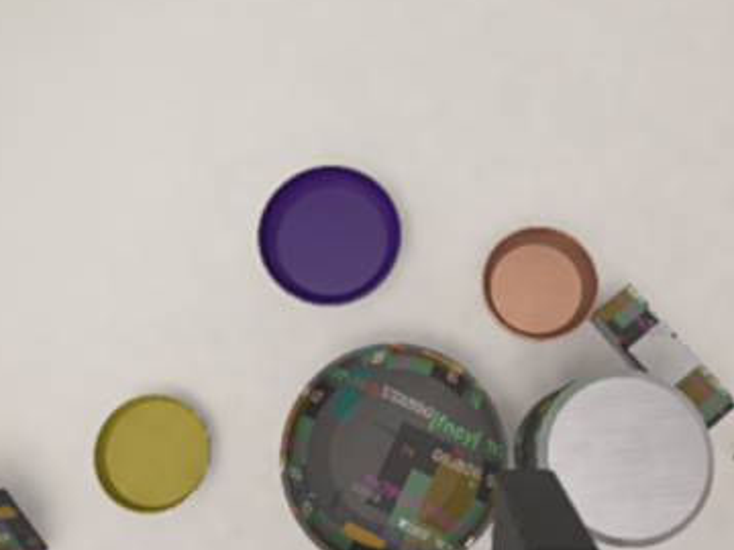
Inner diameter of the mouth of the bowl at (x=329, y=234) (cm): 7.8 cm
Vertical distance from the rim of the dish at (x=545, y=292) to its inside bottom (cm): 1.7 cm
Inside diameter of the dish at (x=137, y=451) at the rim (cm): 6.1 cm
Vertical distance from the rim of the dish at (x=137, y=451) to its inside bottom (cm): 1.1 cm
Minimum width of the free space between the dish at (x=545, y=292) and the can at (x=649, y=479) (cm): 2.5 cm
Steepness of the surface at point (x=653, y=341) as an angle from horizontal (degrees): 0°
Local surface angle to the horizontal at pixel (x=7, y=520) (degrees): 90°
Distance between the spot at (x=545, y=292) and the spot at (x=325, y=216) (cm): 13.2 cm
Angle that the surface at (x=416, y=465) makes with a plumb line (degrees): 90°
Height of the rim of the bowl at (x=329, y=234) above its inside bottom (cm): 1.6 cm
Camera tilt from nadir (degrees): 12°
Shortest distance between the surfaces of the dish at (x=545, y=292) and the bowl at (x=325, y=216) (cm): 4.6 cm
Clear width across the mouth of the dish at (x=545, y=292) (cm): 6.1 cm
